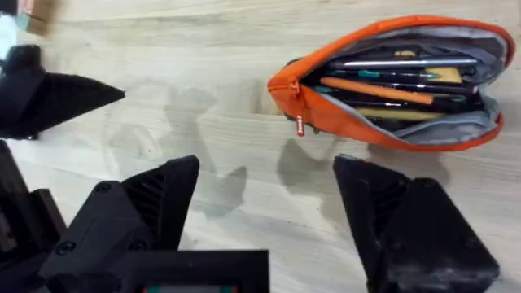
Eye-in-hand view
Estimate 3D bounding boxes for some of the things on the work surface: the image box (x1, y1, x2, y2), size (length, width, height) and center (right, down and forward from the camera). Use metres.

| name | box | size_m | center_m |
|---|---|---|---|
| orange pencil case | [268, 15, 515, 151] | [0.210, 0.109, 0.100] | [0.118, -0.057, 0.300] |

